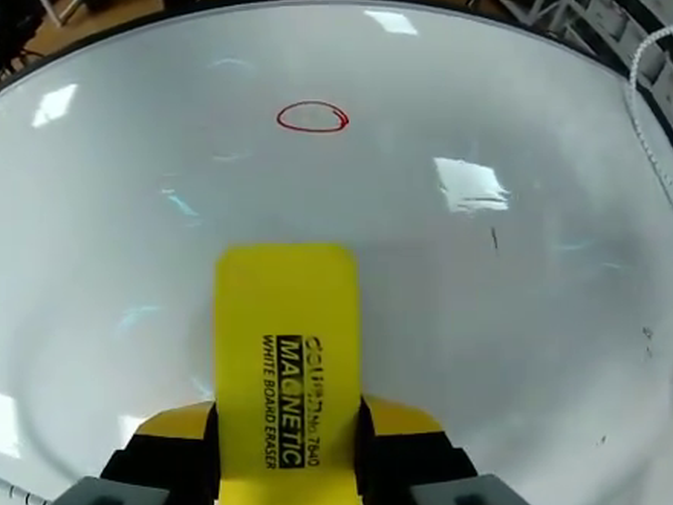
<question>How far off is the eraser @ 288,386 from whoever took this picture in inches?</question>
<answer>3.4 in</answer>
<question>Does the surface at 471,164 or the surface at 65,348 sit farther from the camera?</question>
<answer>the surface at 471,164</answer>
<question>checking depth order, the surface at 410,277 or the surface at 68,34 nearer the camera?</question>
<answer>the surface at 410,277</answer>
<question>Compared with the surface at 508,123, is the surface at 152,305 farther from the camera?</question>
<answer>no</answer>
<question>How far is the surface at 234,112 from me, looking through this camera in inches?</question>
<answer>6.6 in</answer>
